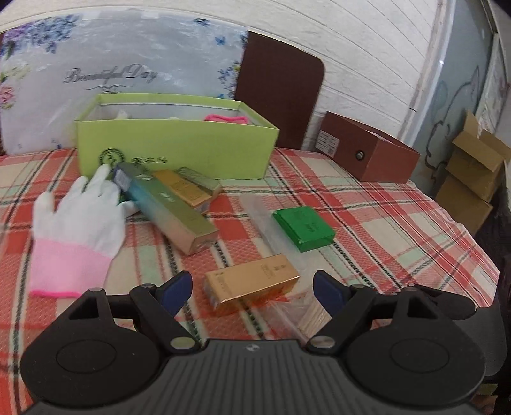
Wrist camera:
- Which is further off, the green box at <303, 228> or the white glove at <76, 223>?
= green box
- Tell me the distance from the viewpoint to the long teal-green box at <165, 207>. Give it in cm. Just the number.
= 21.8
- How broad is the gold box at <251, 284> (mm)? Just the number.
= 34
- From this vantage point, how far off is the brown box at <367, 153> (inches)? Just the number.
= 18.3
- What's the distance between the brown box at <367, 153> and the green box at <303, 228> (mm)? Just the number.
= 310
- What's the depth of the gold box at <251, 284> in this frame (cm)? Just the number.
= 18.5
